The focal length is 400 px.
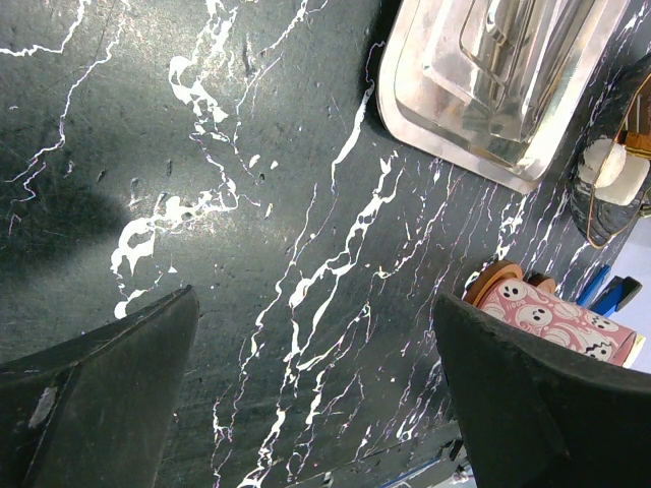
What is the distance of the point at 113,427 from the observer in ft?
0.289

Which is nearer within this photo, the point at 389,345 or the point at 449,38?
the point at 449,38

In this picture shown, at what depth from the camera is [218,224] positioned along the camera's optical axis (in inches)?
7.63

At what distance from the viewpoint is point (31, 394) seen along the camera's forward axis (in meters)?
0.062

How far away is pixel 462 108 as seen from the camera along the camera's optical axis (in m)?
0.272

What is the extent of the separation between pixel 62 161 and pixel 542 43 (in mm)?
308

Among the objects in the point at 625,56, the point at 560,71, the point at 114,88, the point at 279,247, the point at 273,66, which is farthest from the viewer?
the point at 625,56

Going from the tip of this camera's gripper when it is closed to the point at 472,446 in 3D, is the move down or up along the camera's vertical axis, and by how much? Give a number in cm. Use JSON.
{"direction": "down", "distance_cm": 3.7}

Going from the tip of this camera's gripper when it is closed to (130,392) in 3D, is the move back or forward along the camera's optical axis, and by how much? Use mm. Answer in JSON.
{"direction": "back", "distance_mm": 53}

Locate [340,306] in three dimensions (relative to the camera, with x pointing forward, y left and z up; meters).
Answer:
(0.279, -0.015, -0.042)

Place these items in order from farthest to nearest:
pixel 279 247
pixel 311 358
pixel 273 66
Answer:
pixel 311 358 > pixel 279 247 > pixel 273 66

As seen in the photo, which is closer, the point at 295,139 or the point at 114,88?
the point at 114,88

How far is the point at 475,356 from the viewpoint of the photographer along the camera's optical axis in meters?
0.109

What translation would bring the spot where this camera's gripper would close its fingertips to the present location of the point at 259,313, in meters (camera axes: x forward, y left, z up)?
(0.085, 0.032, -0.020)

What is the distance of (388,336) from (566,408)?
27.0 cm

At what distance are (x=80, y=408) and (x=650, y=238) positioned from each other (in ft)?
3.091

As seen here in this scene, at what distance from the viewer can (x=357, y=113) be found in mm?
219

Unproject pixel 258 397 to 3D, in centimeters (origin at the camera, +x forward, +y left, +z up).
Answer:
(26.4, 3.9, -10.0)

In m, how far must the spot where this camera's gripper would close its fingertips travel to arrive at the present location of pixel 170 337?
0.052

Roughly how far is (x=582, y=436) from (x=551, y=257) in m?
0.516

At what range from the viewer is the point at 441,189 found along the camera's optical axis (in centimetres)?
29.8

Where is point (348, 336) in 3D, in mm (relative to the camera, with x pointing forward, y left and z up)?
(300, -23, -67)

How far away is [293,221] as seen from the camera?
0.222 meters

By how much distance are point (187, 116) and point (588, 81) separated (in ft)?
1.287

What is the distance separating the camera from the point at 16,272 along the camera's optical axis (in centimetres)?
14.9

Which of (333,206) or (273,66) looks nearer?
(273,66)

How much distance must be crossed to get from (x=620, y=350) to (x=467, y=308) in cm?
29.3
